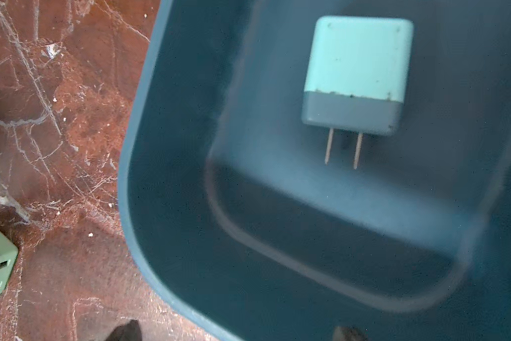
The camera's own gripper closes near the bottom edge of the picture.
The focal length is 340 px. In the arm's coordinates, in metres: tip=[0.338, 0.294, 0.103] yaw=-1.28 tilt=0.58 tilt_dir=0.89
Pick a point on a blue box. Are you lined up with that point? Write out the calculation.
Blue box: pixel (181, 136)
Spot straight below the gripper: (293, 252)
Gap right in the picture ≈ -0.050 m
Gap up in the picture ≈ 0.057 m
Picture right, in the arm's axes = (cos(yaw), sin(yaw)) = (cos(-1.28), sin(-1.28)) = (0.287, -0.958)
Picture up, in the arm's axes = (-sin(yaw), cos(yaw)) = (0.958, 0.287)
Move = gap right × picture right + gap up × picture up = -0.050 × (0.287, -0.958) + 0.057 × (0.958, 0.287) = (0.040, 0.064) m
New position = tip + move = (0.338, 0.294) + (0.040, 0.064) = (0.378, 0.358) m
Length of the move = √(0.040² + 0.064²) = 0.075 m
Lined up (within 0.02 m)? 0.075 ≥ 0.02, so no
